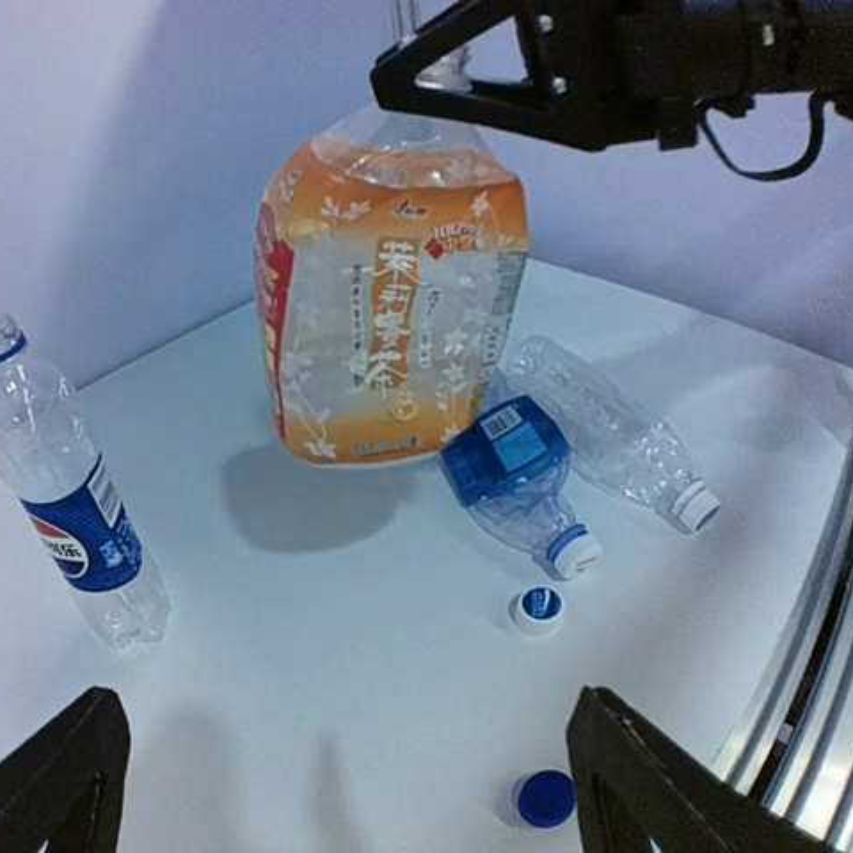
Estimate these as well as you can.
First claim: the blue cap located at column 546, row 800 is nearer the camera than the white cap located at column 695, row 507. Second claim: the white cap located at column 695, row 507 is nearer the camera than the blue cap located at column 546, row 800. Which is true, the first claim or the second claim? The first claim.
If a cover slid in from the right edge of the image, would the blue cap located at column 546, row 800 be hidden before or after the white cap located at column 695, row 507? After.
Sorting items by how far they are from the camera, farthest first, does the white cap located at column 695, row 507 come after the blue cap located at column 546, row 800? No.
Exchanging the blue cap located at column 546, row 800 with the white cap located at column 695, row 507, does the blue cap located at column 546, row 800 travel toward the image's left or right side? Right.
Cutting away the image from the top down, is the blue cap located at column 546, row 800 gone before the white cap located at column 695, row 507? No.
